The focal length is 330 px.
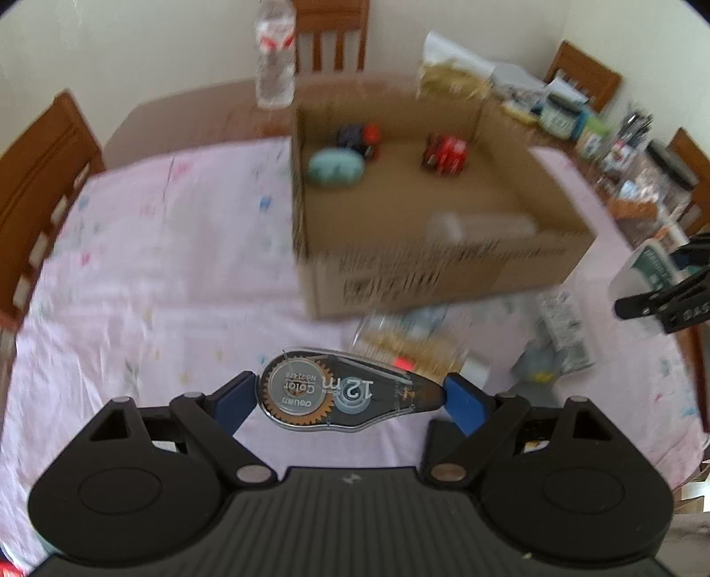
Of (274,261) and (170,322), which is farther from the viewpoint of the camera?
(274,261)

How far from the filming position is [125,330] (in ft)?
0.78

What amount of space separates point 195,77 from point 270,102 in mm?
881

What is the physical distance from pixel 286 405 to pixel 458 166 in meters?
0.32

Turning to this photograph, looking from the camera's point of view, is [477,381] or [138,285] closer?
[477,381]

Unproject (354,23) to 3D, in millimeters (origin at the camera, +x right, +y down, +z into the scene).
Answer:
(12, -984, 879)

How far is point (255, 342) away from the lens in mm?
245

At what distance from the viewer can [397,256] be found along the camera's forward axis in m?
0.20

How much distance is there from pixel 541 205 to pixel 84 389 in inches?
18.43

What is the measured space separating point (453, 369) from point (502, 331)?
8.9cm

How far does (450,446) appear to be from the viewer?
201mm

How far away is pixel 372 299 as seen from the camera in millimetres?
241

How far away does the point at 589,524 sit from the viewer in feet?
0.12

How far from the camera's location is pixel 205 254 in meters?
0.29

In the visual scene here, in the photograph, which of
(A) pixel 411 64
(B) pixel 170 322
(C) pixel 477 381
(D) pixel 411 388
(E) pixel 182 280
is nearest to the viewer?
(D) pixel 411 388

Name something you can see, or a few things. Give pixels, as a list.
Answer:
- glossy clear-plastic correction tape dispenser (351, 393)

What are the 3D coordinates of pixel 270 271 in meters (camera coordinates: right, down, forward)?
(-0.071, -0.023, 0.281)

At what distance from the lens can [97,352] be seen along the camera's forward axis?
0.22m
